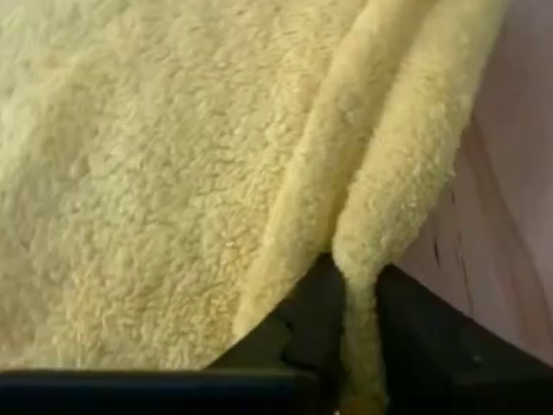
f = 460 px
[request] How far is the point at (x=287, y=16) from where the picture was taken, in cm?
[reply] Its depth is about 11.7 cm.
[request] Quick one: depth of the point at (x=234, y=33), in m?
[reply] Approximately 0.117 m.
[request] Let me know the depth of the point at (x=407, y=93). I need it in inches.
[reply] Maybe 4.0 in.
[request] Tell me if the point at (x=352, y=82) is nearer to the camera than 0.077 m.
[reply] no
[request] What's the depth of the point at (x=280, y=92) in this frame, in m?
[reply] Its depth is about 0.110 m.
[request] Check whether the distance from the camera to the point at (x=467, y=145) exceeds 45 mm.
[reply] yes
